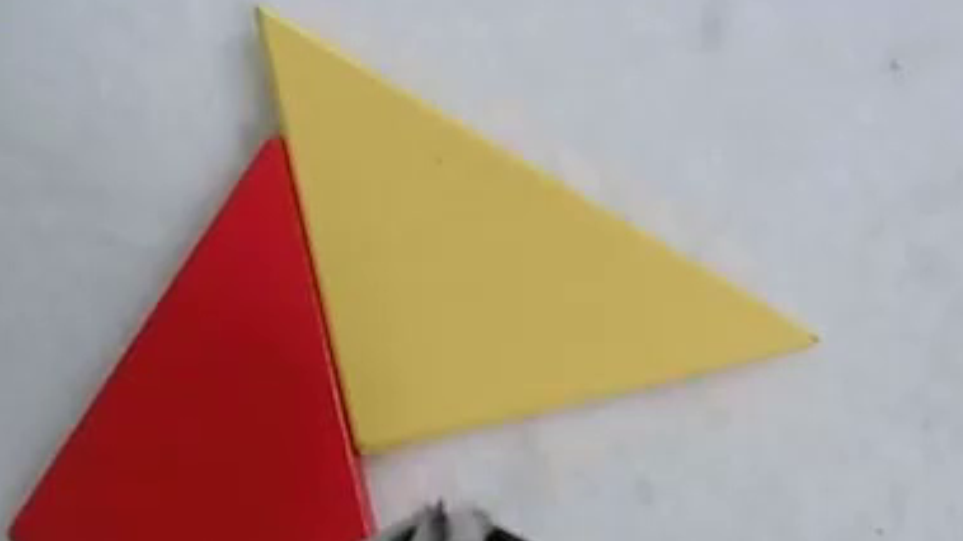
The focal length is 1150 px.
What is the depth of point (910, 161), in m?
0.16
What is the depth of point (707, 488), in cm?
15.9
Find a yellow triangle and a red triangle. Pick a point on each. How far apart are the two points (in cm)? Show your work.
Yellow triangle: pixel (476, 265), depth: about 15.6 cm
Red triangle: pixel (207, 433), depth: about 15.9 cm
Gap across the image: about 4.4 cm
Depth gap = 15.9 - 15.6 = 0.3 cm
Distance = sqrt(gap across the image^2 + depth gap^2) = sqrt(4.4^2 + 0.3^2) = 4.4 cm
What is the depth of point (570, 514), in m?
0.16
